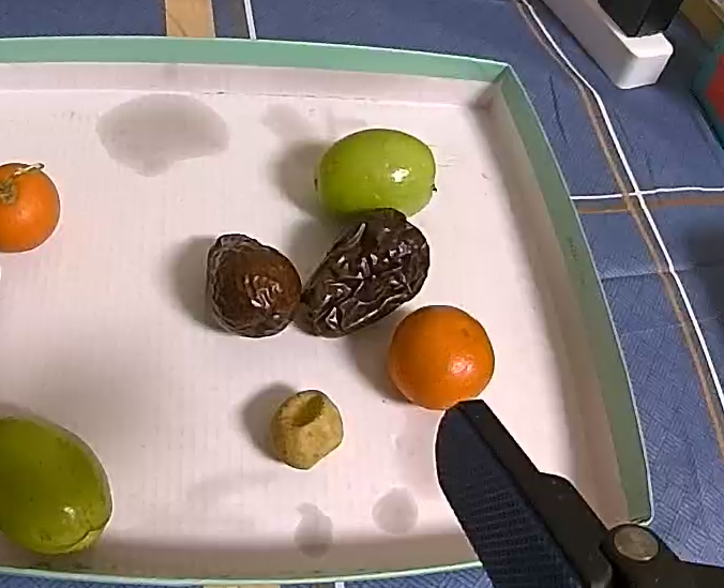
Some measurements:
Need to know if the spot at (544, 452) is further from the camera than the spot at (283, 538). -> Yes.
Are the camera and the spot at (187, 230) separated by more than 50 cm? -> No.
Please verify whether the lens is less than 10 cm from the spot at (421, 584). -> No.
